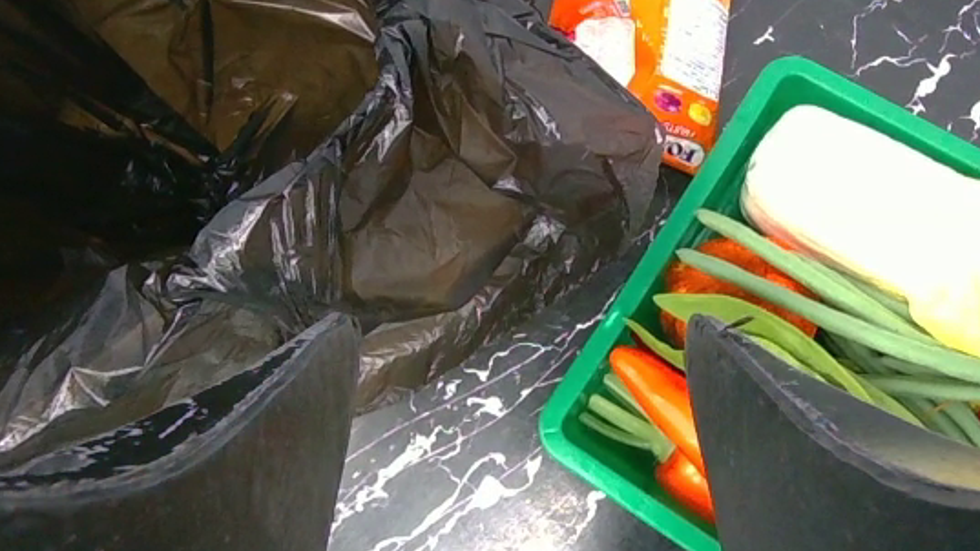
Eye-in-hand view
Would swinging the camera right bring the trash bag located at (260, 90) closer to the middle of the image?

no

Would you be wrong to say the green tray located at (791, 81) is in neither the centre nor the right of the picture?

yes

